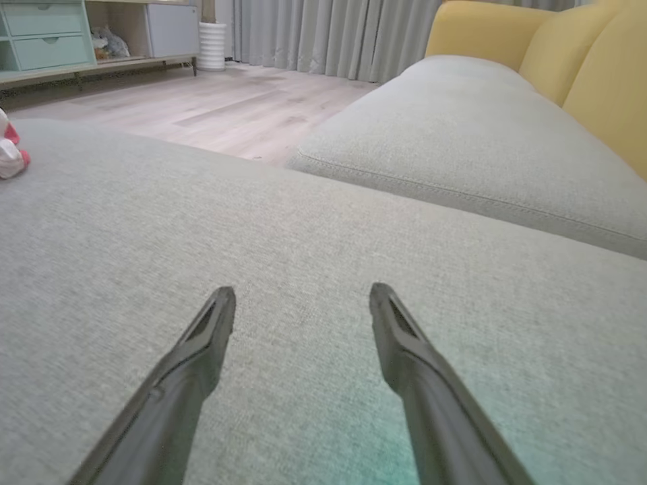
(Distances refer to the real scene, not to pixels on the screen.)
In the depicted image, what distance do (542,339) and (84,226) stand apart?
251 mm

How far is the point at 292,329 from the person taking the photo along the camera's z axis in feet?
0.46

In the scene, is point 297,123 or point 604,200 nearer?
point 604,200

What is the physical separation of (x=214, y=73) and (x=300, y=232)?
10.609 feet

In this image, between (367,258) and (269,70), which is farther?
(269,70)

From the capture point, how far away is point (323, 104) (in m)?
2.37

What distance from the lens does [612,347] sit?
0.522ft

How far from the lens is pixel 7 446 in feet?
0.29

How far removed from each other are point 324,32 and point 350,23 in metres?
0.25

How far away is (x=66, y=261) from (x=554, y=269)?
0.28 m

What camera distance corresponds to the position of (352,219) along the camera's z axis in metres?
0.24

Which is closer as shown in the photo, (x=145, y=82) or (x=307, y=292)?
(x=307, y=292)

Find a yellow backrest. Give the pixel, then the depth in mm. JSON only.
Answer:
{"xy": [640, 100], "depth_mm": 740}

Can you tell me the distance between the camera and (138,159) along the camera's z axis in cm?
29.4

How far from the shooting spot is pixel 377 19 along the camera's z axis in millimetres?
3150

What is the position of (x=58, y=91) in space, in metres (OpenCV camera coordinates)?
(-1.667, -0.959, 2.006)

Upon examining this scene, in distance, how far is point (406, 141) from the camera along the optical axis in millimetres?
514

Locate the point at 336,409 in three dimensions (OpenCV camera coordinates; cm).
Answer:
(0.5, 5.9, 11.3)
